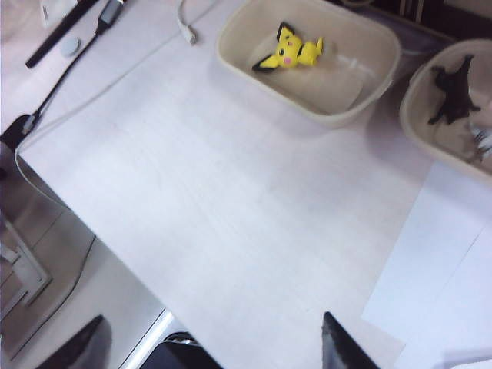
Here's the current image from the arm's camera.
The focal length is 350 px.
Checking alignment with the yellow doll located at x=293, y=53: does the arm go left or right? Right
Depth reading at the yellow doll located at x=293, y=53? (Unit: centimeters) 38cm
